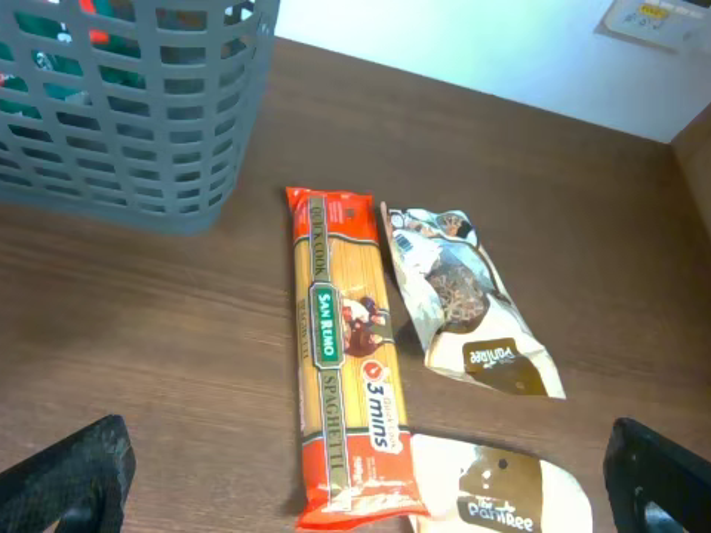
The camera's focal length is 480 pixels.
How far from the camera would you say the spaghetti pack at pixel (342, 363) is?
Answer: 39.0 cm
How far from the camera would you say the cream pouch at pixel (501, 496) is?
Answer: 37.9 cm
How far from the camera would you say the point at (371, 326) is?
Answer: 41.8 cm
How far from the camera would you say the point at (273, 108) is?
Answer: 58.1 cm
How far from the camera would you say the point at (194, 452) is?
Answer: 36.1 cm
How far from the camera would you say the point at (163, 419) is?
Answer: 36.9 cm
